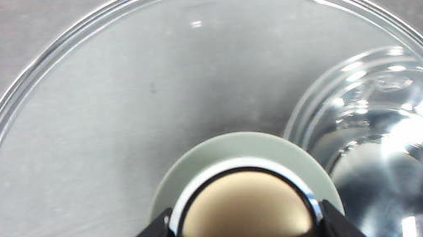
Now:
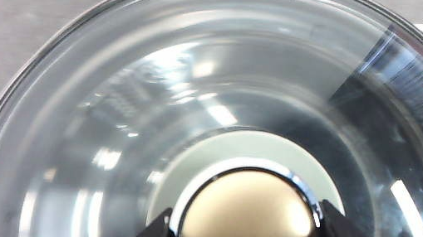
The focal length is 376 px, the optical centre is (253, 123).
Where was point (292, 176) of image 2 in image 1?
moved
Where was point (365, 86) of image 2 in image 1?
out of view
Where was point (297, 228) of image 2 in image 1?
moved
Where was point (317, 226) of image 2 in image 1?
moved
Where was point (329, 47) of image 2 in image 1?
out of view
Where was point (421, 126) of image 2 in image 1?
out of view
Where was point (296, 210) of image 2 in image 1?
moved
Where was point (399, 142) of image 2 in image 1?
out of view
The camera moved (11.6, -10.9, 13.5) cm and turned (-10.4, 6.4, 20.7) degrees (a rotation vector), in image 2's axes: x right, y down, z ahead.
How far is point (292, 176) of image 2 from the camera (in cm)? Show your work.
Same point in image 1: it moved, so can't triangulate
Depth ≈ 11.2 cm
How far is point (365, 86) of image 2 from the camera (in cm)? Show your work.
Same point in image 1: out of view, so can't triangulate
Depth ≈ 19.9 cm
